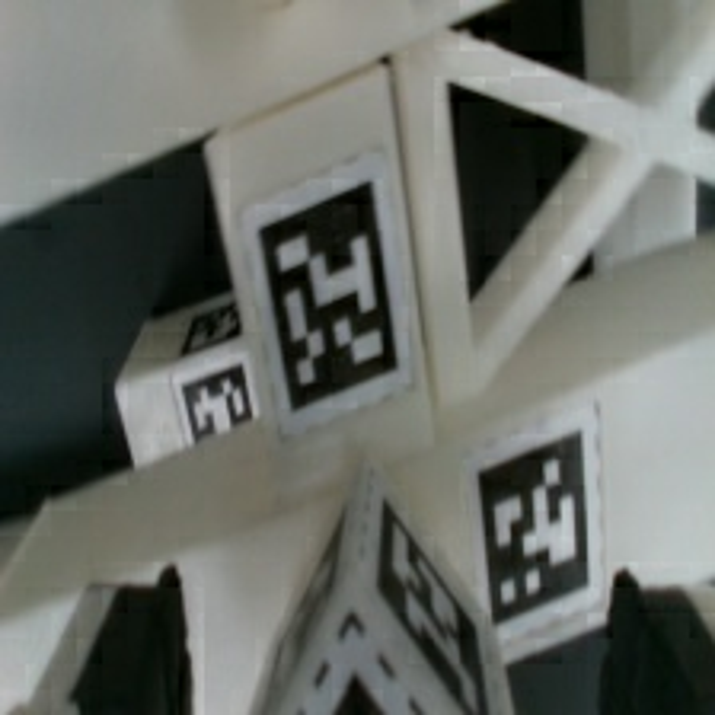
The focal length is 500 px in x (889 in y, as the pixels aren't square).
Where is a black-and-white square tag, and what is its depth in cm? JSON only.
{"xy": [330, 285], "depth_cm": 8.8}
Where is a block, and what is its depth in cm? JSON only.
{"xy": [384, 624], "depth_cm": 6.2}
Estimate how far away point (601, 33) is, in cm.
16.5
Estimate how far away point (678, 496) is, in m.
0.100
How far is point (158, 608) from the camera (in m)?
0.072
